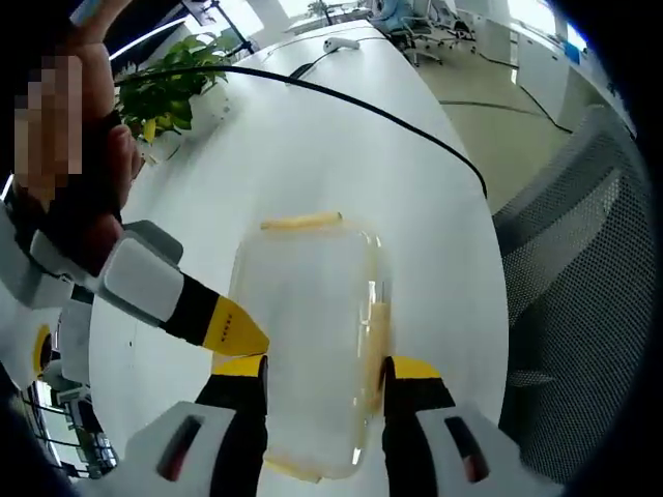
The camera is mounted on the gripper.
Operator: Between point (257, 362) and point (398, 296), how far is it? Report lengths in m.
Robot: 0.133 m
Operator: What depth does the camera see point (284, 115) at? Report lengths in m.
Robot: 0.370 m
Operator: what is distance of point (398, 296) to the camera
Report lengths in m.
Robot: 0.185 m
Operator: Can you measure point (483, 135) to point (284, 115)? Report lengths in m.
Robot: 1.581 m
